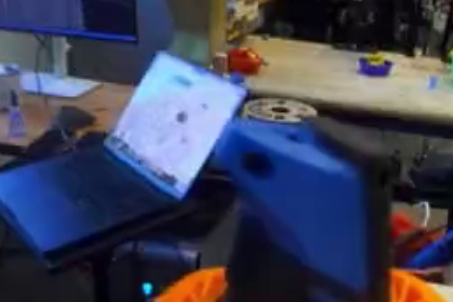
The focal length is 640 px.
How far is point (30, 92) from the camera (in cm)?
185.4
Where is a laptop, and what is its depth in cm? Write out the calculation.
Pixel: (93, 192)
Edges: (20, 236), (230, 84)
Size in the image = sqrt((230 - 20)^2 + (236 - 84)^2) = 259 px
True size ≈ 41.5 cm
Distance = focal length * true size / size in the image = 640 * 41.5 / 259 = 102.5 cm
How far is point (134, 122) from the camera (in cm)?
120.6
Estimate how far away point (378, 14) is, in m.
3.095
